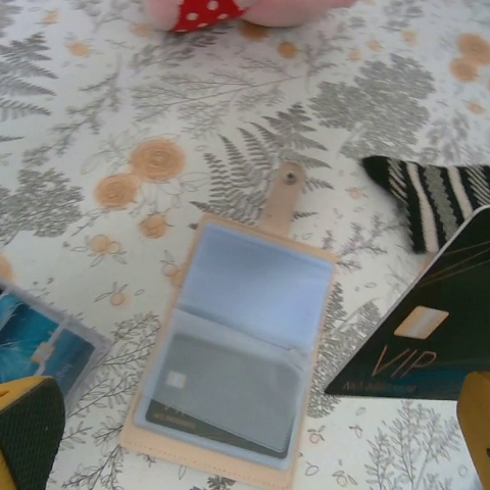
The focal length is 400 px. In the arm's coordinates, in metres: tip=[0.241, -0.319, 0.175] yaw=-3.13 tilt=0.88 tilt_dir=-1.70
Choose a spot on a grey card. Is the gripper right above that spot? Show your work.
Grey card: pixel (225, 403)
Where the gripper would land: (215, 415)
Offset right in the image: about 0.006 m
Offset up in the image: about 0.007 m
Image right, in the arm's axes = (cos(yaw), sin(yaw)) = (cos(-3.13), sin(-3.13)) = (-1.000, -0.012)
Image up, in the arm's axes = (-sin(yaw), cos(yaw)) = (0.012, -1.000)
Move = offset right * image right + offset up * image up = 0.006 * (-1.000, -0.012) + 0.007 * (0.012, -1.000) = (-0.006, -0.007) m
Target = tip + move = (0.241, -0.319) + (-0.006, -0.007) = (0.235, -0.326) m
Length of the move = sqrt((-0.006)^2 + (-0.007)^2) = 0.009 m
Lined up (within 0.02 m)? 0.009 < 0.02, so yes
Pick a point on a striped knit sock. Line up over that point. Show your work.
Striped knit sock: pixel (449, 194)
Where the gripper would land: (215, 415)
Offset right in the image: about 0.187 m
Offset up in the image: about 0.167 m
Image right, in the arm's axes = (cos(yaw), sin(yaw)) = (cos(-3.13), sin(-3.13)) = (-1.000, -0.012)
Image up, in the arm's axes = (-sin(yaw), cos(yaw)) = (0.012, -1.000)
Move = offset right * image right + offset up * image up = 0.187 * (-1.000, -0.012) + 0.167 * (0.012, -1.000) = (-0.185, -0.169) m
Target = tip + move = (0.241, -0.319) + (-0.185, -0.169) = (0.056, -0.488) m
Length of the move = sqrt((-0.185)^2 + (-0.169)^2) = 0.251 m
Lined up before the move (within 0.02 m)? 0.251 >= 0.02, so no
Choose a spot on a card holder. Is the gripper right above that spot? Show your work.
Card holder: pixel (235, 357)
Where the gripper would land: (215, 415)
Offset right in the image: about 0.012 m
Offset up in the image: about 0.034 m
Image right, in the arm's axes = (cos(yaw), sin(yaw)) = (cos(-3.13), sin(-3.13)) = (-1.000, -0.012)
Image up, in the arm's axes = (-sin(yaw), cos(yaw)) = (0.012, -1.000)
Move = offset right * image right + offset up * image up = 0.012 * (-1.000, -0.012) + 0.034 * (0.012, -1.000) = (-0.012, -0.034) m
Target = tip + move = (0.241, -0.319) + (-0.012, -0.034) = (0.229, -0.353) m
Length of the move = sqrt((-0.012)^2 + (-0.034)^2) = 0.036 m
Lined up (within 0.02 m)? 0.036 >= 0.02, so no
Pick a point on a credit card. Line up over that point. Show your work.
Credit card: pixel (459, 327)
Where the gripper would land: (215, 415)
Offset right in the image: about 0.045 m
Offset up in the image: about 0.014 m
Image right, in the arm's axes = (cos(yaw), sin(yaw)) = (cos(-3.13), sin(-3.13)) = (-1.000, -0.012)
Image up, in the arm's axes = (-sin(yaw), cos(yaw)) = (0.012, -1.000)
Move = offset right * image right + offset up * image up = 0.045 * (-1.000, -0.012) + 0.014 * (0.012, -1.000) = (-0.045, -0.015) m
Target = tip + move = (0.241, -0.319) + (-0.045, -0.015) = (0.196, -0.334) m
Length of the move = sqrt((-0.045)^2 + (-0.015)^2) = 0.047 m
Lined up before the move (within 0.02 m)? 0.047 >= 0.02, so no
